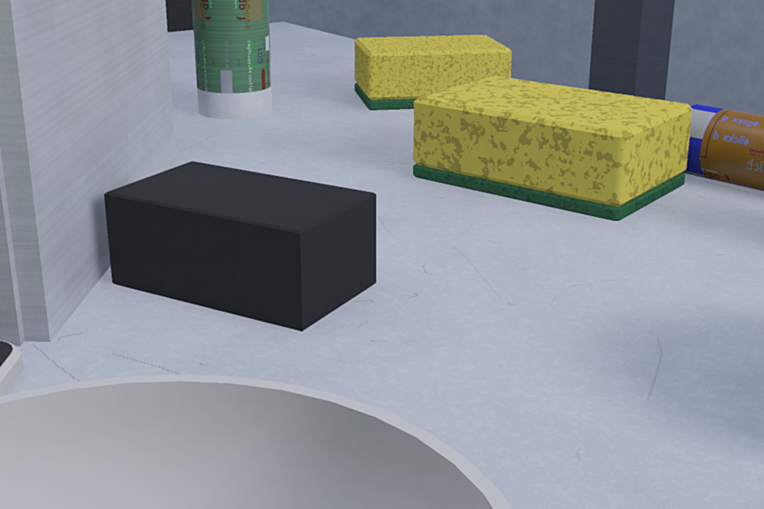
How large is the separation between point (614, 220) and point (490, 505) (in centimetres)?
28.2

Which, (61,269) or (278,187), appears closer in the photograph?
(61,269)

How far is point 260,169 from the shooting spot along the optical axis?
1.682 ft

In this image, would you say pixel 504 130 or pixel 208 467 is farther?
pixel 504 130

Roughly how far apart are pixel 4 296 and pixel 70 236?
3.4 cm

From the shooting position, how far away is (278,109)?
63.3cm

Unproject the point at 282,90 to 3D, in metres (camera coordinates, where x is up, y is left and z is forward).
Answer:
(0.106, 0.064, 0.684)

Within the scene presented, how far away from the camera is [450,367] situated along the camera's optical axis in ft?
1.034

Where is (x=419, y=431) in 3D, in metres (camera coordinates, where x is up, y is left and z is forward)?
(-0.033, -0.007, 0.199)

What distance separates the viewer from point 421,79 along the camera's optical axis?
629mm

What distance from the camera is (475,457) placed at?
0.878 ft

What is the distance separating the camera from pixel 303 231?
327 millimetres

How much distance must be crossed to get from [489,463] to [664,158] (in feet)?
0.783

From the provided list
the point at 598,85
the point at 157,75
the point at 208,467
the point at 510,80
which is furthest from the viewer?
the point at 598,85

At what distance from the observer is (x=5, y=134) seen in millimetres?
307

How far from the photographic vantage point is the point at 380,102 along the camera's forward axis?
2.064ft

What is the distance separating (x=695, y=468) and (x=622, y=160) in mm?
192

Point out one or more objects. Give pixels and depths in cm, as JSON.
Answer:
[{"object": "box", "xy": [243, 242], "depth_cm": 33.7}]
